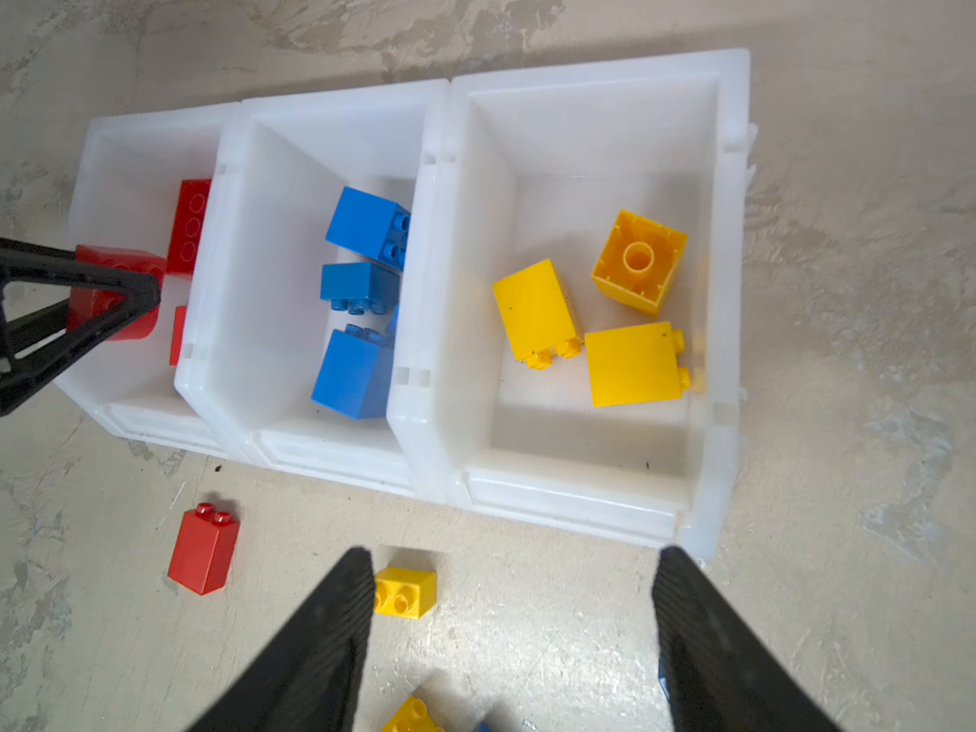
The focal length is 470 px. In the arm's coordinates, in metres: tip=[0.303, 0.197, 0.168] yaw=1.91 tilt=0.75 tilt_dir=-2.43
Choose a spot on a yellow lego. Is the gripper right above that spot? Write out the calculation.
Yellow lego: at (635, 270)
Spot straight below the gripper: (594, 498)
Error right in the image: about 0.022 m
Error up in the image: about 0.094 m
Image right, in the arm's axes = (cos(yaw), sin(yaw)) = (cos(1.91), sin(1.91)) = (-0.333, 0.943)
Image up, in the arm's axes = (-sin(yaw), cos(yaw)) = (-0.943, -0.333)
Move = error right * image right + error up * image up = 0.022 * (-0.333, 0.943) + 0.094 * (-0.943, -0.333) = (-0.096, -0.011) m
Target = tip + move = (0.303, 0.197) + (-0.096, -0.011) = (0.207, 0.186) m
Distance to move = sqrt((-0.096)^2 + (-0.011)^2) = 0.097 m
Lined up (within 0.02 m)? 0.097 >= 0.02, so no
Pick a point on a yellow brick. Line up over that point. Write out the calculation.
Yellow brick: at (635, 367)
Spot straight below the gripper: (594, 498)
Error right in the image: about 0.018 m
Error up in the image: about 0.052 m
Image right, in the arm's axes = (cos(yaw), sin(yaw)) = (cos(1.91), sin(1.91)) = (-0.333, 0.943)
Image up, in the arm's axes = (-sin(yaw), cos(yaw)) = (-0.943, -0.333)
Move = error right * image right + error up * image up = 0.018 * (-0.333, 0.943) + 0.052 * (-0.943, -0.333) = (-0.055, 0.000) m
Target = tip + move = (0.303, 0.197) + (-0.055, 0.000) = (0.248, 0.197) m
Distance to move = sqrt((-0.055)^2 + 0.000^2) = 0.055 m
Already lined up (within 0.02 m)? 0.055 >= 0.02, so no
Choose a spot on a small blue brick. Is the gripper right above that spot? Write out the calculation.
Small blue brick: at (372, 223)
Spot straight below the gripper: (594, 498)
Error right in the image: about -0.120 m
Error up in the image: about 0.132 m
Image right, in the arm's axes = (cos(yaw), sin(yaw)) = (cos(1.91), sin(1.91)) = (-0.333, 0.943)
Image up, in the arm's axes = (-sin(yaw), cos(yaw)) = (-0.943, -0.333)
Move = error right * image right + error up * image up = -0.120 * (-0.333, 0.943) + 0.132 * (-0.943, -0.333) = (-0.085, -0.157) m
Target = tip + move = (0.303, 0.197) + (-0.085, -0.157) = (0.218, 0.040) m
Distance to move = sqrt((-0.085)^2 + (-0.157)^2) = 0.179 m
Lined up (within 0.02 m)? 0.179 >= 0.02, so no
